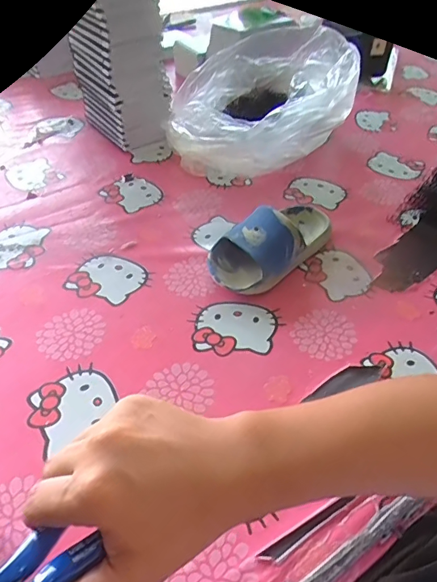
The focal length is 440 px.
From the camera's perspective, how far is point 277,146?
631 millimetres

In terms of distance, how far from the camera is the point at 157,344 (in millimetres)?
444

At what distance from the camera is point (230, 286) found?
19.05 inches

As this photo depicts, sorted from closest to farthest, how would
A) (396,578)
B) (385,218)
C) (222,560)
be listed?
(222,560)
(396,578)
(385,218)

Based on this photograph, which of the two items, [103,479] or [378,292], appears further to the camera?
[378,292]

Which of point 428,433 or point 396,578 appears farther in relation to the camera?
point 396,578

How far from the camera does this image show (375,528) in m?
0.329

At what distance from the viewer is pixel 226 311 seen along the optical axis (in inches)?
18.68

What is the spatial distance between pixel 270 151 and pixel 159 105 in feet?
0.645

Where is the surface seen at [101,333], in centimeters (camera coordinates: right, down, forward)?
(-11.9, 4.4, 45.1)

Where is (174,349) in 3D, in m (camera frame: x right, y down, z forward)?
(-0.044, 0.058, 0.440)

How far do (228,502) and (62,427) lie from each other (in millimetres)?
220

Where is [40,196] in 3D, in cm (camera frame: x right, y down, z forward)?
(-24.7, -13.1, 61.5)

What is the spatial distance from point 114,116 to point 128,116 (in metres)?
0.021

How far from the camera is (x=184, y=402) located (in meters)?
0.402

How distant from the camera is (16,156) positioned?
682 mm

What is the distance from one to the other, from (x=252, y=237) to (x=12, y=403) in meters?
0.289

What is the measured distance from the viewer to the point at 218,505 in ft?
0.687

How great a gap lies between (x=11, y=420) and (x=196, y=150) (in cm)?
42.8

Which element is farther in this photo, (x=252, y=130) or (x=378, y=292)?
(x=252, y=130)

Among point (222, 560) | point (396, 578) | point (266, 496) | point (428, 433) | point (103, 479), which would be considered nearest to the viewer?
point (103, 479)

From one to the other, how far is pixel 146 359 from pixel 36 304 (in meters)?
0.142

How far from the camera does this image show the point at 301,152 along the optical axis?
66.3 centimetres
